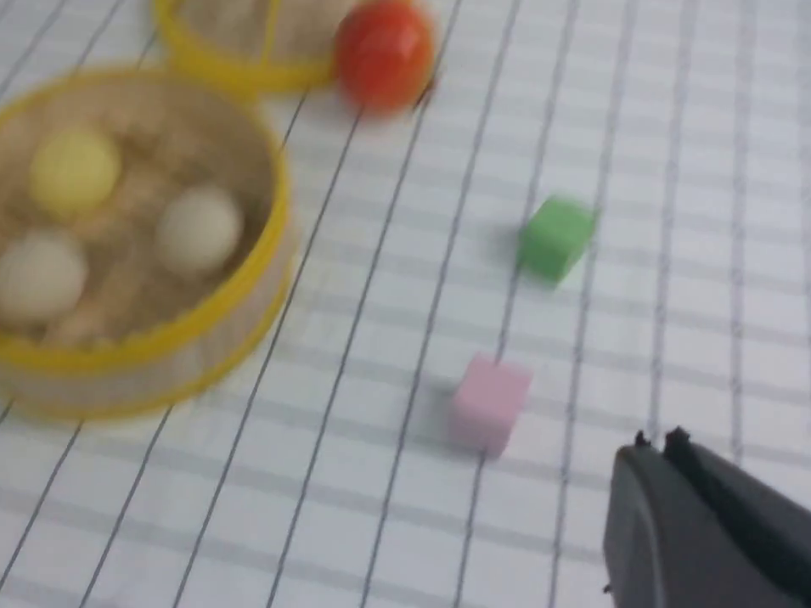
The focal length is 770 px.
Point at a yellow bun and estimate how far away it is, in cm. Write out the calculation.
Location: (76, 165)
Opposite edges: (52, 215), (95, 129)
Size in the image = √((95 - 52)² + (215 - 129)²) = 96 px
Physical size ≈ 6.6 cm
Depth = focal length × physical size / size in the image = 770 × 6.6 / 96 = 52.9 cm
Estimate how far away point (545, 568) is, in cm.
41.8
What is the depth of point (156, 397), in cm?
45.7
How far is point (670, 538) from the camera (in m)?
0.087
